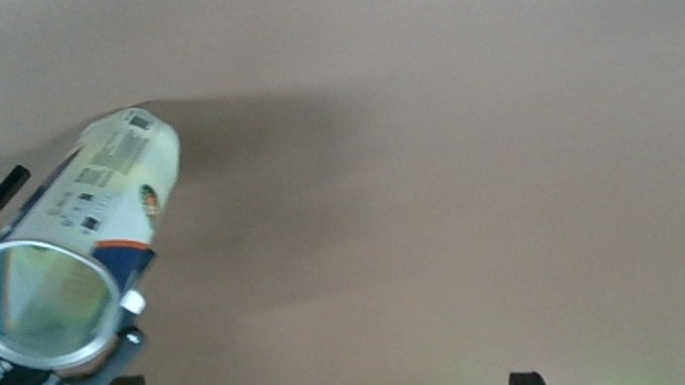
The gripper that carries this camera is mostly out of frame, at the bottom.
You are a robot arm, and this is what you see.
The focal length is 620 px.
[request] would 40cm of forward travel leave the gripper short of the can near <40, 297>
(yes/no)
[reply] no
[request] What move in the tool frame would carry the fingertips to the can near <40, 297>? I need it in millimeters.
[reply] 174mm left, then 38mm down, then 180mm forward
